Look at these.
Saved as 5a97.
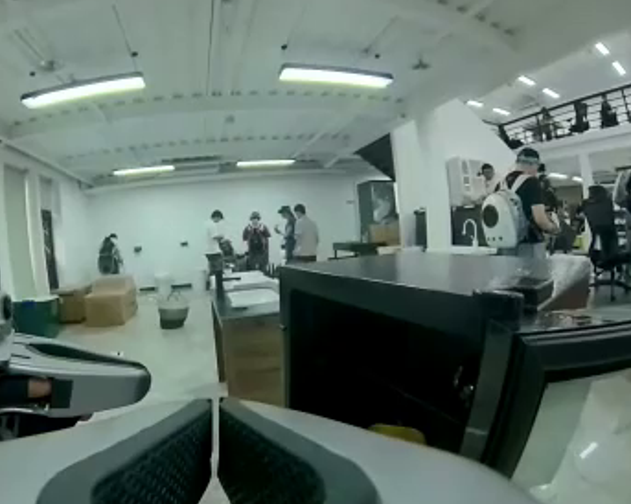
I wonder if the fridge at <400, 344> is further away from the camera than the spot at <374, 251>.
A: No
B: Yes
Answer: A
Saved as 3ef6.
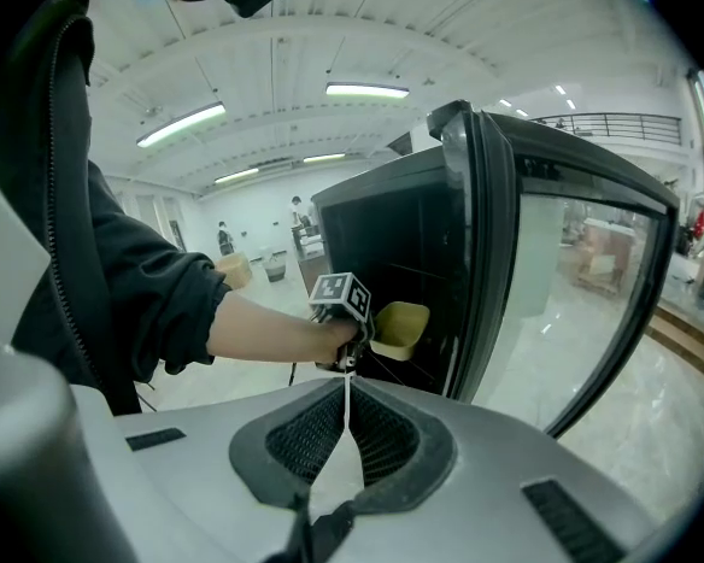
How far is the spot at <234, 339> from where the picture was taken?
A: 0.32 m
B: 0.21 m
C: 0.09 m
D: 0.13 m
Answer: B
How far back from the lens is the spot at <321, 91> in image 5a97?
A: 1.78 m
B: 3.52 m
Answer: B
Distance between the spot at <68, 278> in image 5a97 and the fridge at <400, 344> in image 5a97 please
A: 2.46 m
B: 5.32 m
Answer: B
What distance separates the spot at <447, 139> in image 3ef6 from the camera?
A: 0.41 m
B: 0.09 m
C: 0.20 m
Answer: B
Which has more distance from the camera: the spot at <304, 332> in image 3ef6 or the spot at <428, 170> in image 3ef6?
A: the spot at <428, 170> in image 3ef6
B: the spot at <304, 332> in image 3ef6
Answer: B
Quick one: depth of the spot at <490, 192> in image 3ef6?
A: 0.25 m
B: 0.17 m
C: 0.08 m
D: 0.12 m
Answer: C
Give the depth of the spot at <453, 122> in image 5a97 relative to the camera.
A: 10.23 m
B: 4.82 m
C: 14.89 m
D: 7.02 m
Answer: B
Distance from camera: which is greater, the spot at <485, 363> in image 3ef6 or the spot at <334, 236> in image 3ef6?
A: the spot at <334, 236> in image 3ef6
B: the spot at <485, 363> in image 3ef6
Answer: A
